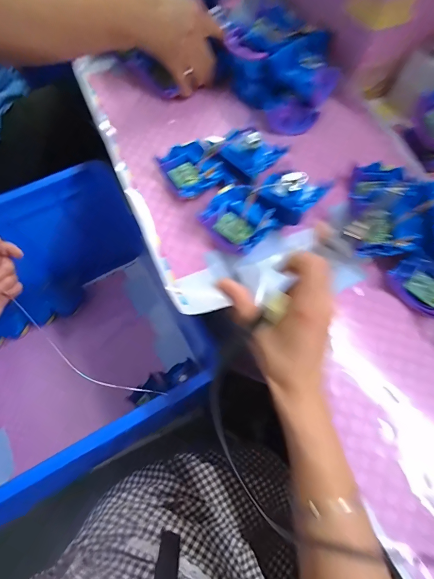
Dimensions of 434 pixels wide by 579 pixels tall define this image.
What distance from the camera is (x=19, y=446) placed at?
30.04 inches

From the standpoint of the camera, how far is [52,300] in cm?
82.3

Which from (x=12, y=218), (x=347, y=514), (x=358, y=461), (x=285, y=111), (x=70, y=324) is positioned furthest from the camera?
(x=70, y=324)

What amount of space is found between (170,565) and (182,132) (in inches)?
22.09

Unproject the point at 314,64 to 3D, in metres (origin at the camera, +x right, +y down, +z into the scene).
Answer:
(0.141, -0.325, 0.464)

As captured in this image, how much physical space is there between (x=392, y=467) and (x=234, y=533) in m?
0.274

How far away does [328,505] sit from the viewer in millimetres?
251

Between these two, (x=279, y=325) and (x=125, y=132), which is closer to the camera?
(x=279, y=325)

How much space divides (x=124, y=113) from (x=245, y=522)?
0.669m

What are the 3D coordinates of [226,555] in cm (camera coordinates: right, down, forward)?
(1.3, 35.0, 42.3)

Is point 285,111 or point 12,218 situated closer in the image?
point 285,111

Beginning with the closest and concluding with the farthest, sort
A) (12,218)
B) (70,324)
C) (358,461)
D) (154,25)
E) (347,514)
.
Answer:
(347,514) < (358,461) < (154,25) < (12,218) < (70,324)

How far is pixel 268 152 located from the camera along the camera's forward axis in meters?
0.448

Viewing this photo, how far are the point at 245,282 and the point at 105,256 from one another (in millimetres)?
555

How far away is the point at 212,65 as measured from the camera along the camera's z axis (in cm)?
51.3

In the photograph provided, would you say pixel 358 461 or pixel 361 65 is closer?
pixel 358 461

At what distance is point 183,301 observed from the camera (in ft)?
1.277

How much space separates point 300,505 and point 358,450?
4.26 inches

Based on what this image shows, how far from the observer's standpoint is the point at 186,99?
0.533 metres

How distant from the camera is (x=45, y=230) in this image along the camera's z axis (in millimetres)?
696

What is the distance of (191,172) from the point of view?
453 mm

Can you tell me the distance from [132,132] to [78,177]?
20.3cm

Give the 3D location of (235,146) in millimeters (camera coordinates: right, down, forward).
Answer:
(25, -196, 443)
